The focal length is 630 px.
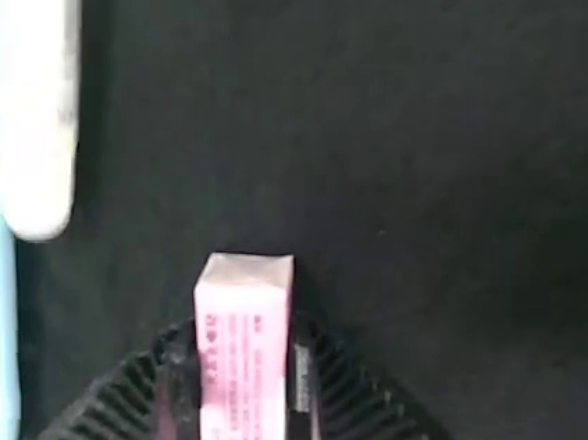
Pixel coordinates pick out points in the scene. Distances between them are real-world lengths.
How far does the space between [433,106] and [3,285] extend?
9.1cm

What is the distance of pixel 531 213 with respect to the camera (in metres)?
0.121

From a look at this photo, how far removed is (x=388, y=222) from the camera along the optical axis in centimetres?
12.2

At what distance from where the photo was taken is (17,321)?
0.134 m

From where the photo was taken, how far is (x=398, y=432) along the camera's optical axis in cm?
9.8

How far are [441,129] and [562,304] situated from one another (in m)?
0.045

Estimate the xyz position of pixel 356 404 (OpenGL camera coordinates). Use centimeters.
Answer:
(1.1, -3.1, -10.5)

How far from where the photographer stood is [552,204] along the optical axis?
120 millimetres

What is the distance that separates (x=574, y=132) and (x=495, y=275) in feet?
0.100

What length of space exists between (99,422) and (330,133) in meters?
0.063

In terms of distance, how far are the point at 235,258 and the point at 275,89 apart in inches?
1.39

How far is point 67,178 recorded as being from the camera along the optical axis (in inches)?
4.66

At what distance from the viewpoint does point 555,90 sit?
0.112 meters

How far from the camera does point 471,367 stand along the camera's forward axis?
13.4 centimetres

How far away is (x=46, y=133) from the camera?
0.373 ft

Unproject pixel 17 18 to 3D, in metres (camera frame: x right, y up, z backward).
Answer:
(-0.046, 0.034, -0.107)

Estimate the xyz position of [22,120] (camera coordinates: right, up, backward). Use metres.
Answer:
(-0.048, 0.018, -0.112)

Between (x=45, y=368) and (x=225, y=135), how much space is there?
0.067m
